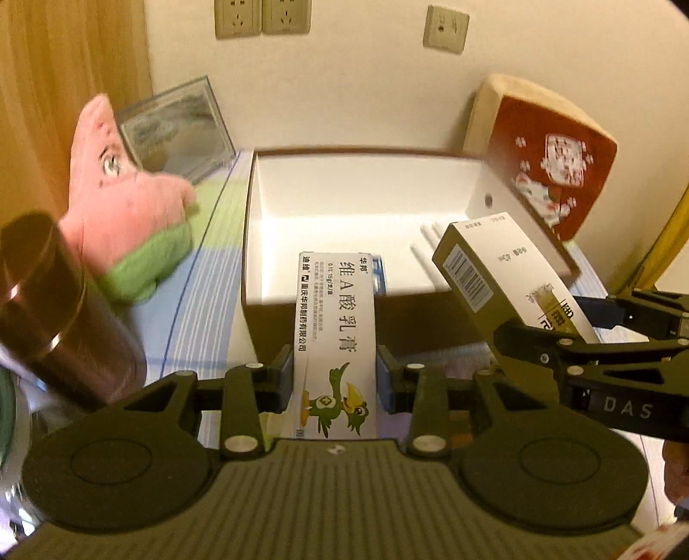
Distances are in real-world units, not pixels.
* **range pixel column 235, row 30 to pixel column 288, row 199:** 34.5 cm.
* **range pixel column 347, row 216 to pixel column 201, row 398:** 42.0 cm.
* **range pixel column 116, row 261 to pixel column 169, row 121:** 28.8 cm.
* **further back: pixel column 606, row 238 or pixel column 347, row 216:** Pixel column 606, row 238.
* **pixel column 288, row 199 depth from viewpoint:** 44.5 cm.
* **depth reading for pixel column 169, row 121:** 43.6 cm.
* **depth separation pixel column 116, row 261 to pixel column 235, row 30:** 14.9 cm.
